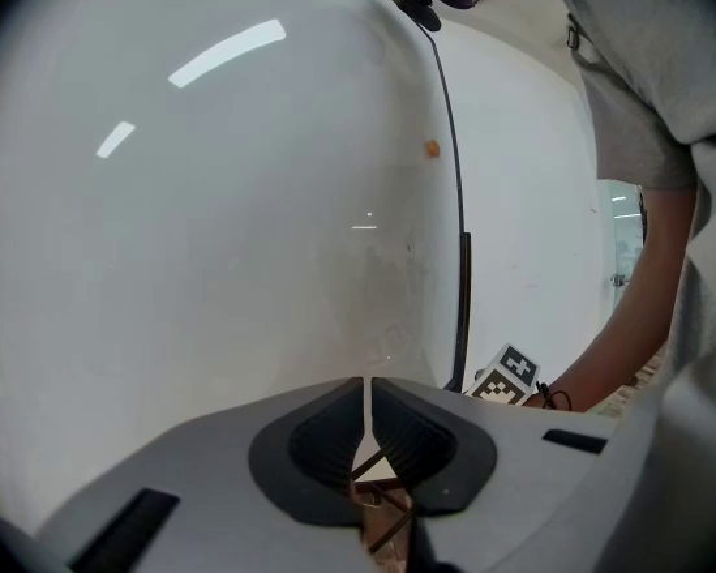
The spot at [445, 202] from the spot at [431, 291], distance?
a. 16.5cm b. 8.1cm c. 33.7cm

a. 16.5cm

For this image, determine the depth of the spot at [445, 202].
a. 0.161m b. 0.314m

b. 0.314m

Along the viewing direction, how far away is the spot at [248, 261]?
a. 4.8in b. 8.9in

a. 4.8in

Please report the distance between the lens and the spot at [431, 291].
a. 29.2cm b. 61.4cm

a. 29.2cm

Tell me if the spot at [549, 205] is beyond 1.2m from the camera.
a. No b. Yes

a. No

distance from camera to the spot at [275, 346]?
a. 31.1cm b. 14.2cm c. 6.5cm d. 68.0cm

b. 14.2cm

